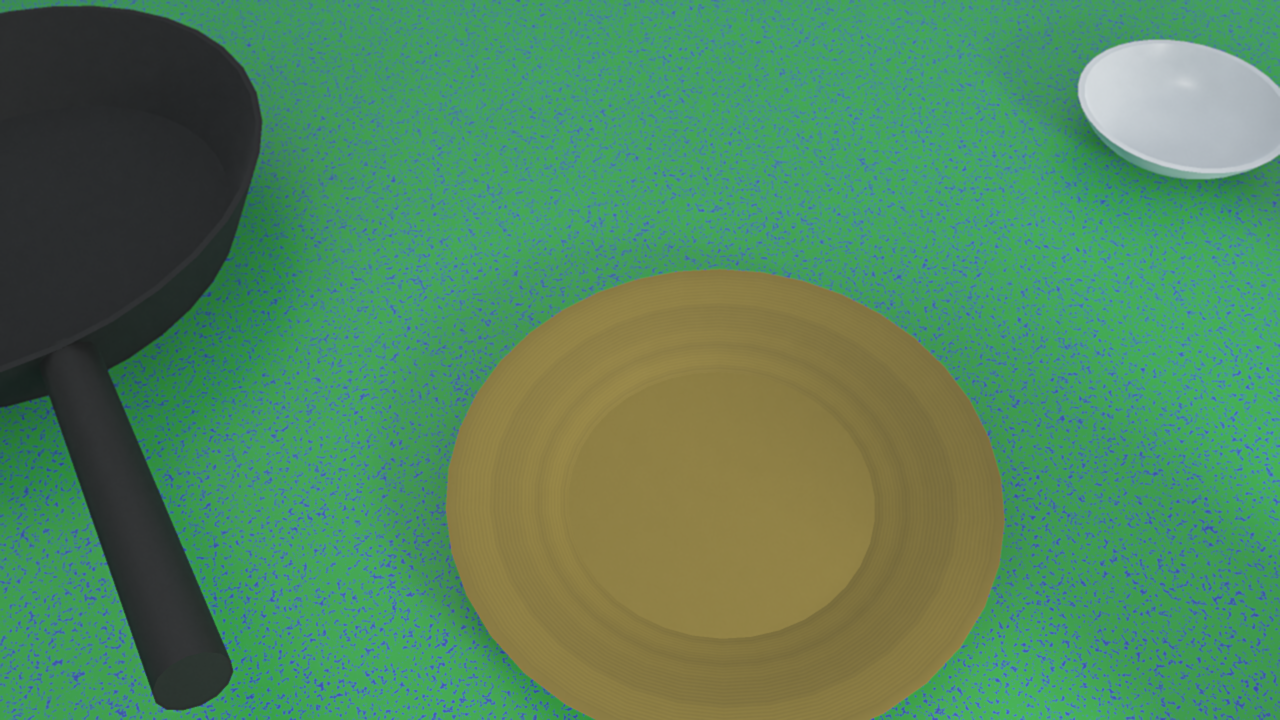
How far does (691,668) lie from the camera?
364mm

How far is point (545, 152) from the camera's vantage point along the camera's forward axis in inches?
21.11

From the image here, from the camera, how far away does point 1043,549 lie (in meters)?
0.398

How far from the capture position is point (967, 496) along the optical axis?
0.395m

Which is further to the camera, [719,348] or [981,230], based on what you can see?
[981,230]

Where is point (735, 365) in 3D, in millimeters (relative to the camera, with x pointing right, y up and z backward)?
(39, -2, -447)

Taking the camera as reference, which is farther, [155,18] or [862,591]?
[155,18]

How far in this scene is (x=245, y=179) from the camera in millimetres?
464

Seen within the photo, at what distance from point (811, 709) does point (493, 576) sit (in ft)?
0.380

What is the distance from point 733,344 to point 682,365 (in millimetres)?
23

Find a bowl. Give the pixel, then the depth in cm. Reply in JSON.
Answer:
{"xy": [1182, 108], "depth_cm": 53.7}

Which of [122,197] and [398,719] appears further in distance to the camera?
[122,197]

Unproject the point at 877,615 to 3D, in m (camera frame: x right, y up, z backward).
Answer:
(0.081, -0.087, -0.373)

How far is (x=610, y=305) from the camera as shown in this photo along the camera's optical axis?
45.3 cm

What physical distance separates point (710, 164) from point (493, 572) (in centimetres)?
23.9

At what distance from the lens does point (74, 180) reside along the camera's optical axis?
1.730 ft

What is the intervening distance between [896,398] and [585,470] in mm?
124

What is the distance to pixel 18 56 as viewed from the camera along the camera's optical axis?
0.549 meters
